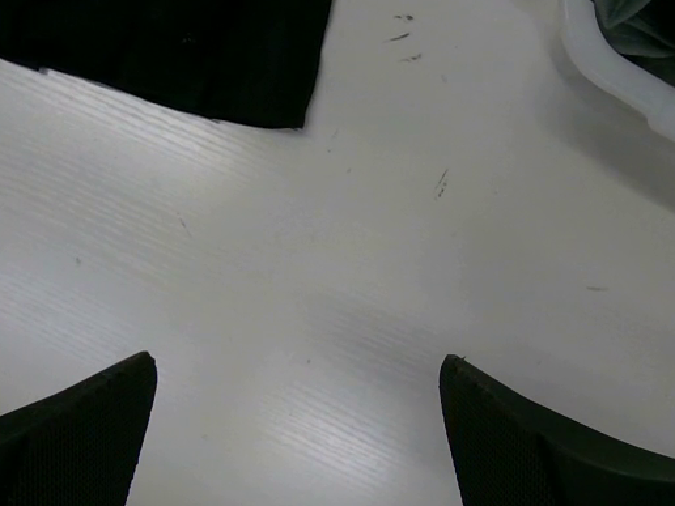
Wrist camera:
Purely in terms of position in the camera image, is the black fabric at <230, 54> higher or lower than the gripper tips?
Higher

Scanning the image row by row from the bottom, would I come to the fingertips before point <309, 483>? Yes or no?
No

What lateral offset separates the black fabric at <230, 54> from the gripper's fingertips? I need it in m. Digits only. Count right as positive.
-0.045

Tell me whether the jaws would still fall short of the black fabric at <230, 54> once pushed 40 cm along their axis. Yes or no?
No

